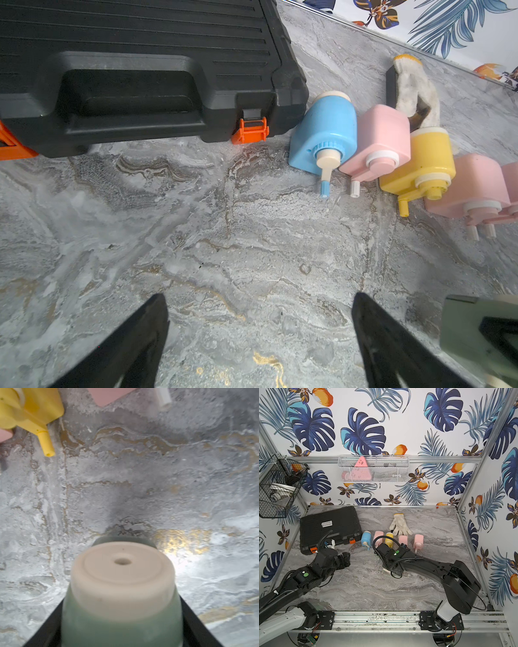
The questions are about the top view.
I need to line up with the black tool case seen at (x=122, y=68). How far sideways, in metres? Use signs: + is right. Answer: -0.125
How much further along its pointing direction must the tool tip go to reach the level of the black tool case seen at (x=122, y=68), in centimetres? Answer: 15.7
